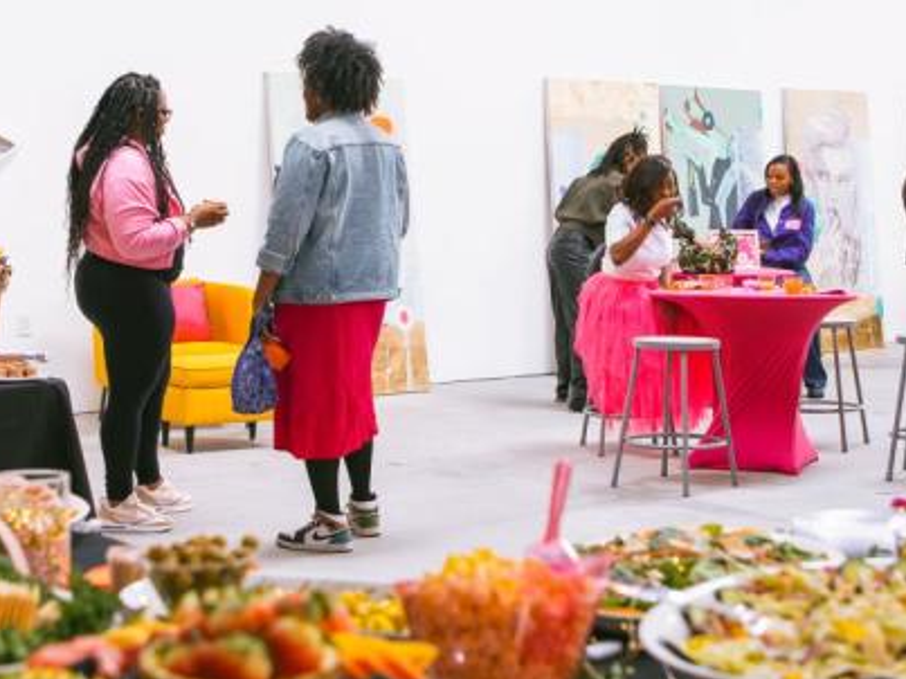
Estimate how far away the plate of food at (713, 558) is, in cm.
185.7
